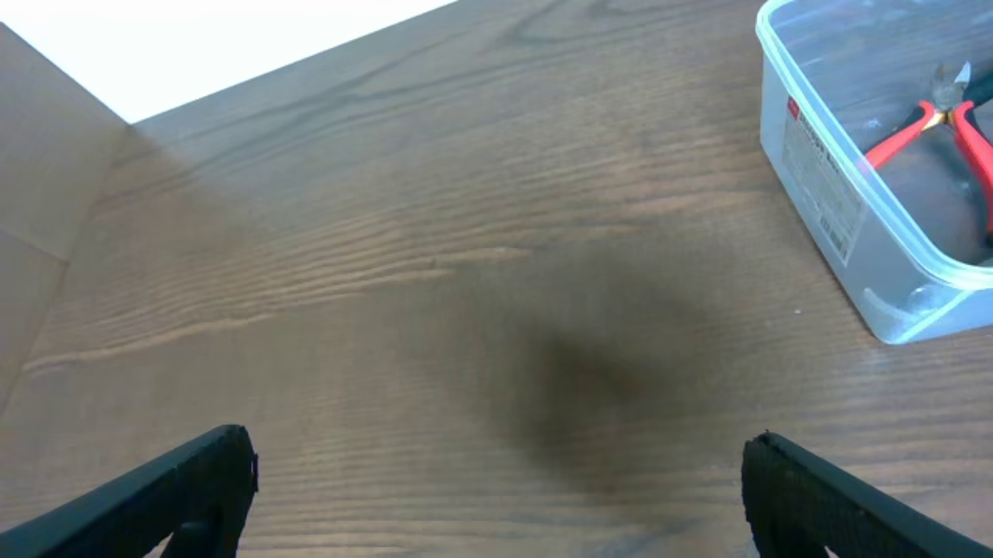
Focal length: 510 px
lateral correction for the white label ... Right 0.165m
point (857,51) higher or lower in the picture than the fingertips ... Higher
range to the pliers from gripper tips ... 0.343m
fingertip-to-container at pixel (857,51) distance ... 0.355m
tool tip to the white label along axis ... 0.166m
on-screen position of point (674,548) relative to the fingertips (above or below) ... Below
